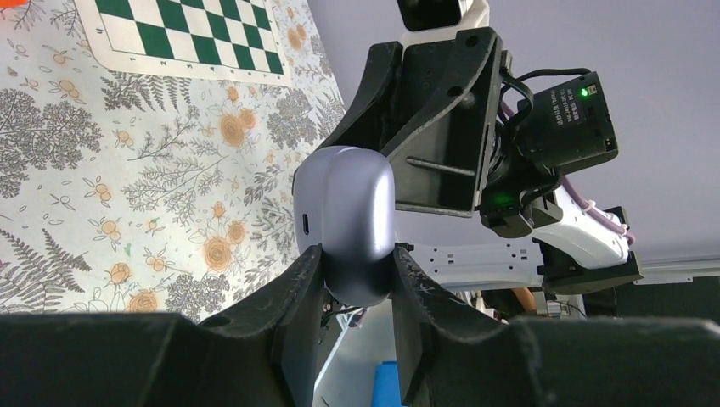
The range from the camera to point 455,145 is 20 centimeters.
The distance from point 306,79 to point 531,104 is 53 centimeters.
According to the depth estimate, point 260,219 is 52 centimeters from the camera.
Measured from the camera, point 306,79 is 70 centimeters away.
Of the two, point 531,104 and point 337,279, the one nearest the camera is point 337,279.
